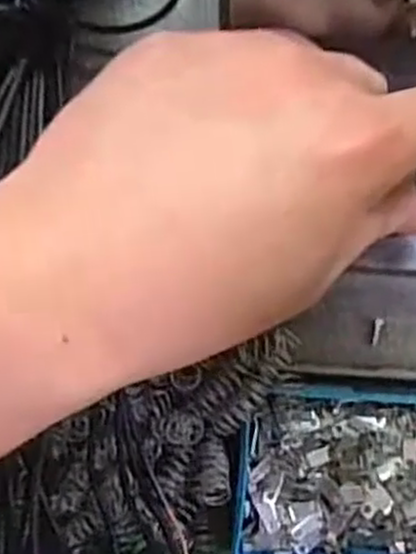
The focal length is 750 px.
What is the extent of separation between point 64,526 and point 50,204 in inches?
6.64

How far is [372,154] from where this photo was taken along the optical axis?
18.3 cm

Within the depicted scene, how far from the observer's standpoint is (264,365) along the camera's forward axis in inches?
10.45

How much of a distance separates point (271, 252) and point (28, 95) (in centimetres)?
10.2

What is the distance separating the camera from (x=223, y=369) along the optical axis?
0.263 metres

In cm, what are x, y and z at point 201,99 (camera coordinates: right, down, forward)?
(-0.1, -4.1, 18.0)

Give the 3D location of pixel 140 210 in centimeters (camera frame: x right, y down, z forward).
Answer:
(-1.4, -1.4, 16.4)

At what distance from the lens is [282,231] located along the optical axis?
0.571 ft

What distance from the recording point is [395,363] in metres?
0.274

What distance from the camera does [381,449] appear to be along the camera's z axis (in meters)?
0.289

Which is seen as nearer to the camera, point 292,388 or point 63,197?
point 63,197

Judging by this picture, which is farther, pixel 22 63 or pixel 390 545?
pixel 390 545

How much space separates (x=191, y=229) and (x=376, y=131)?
54 mm

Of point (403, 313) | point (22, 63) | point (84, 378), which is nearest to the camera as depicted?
point (84, 378)

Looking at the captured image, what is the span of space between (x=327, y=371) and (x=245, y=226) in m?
0.121

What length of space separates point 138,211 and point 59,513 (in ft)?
0.556

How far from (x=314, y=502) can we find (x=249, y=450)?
0.114ft

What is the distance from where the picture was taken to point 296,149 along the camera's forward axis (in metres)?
0.175

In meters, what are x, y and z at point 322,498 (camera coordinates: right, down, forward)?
(0.045, 0.087, 0.288)

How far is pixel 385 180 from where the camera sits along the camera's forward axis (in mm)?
190

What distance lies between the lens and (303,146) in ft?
0.577

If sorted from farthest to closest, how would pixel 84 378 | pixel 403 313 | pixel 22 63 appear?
1. pixel 403 313
2. pixel 22 63
3. pixel 84 378

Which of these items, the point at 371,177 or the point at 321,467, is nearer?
the point at 371,177
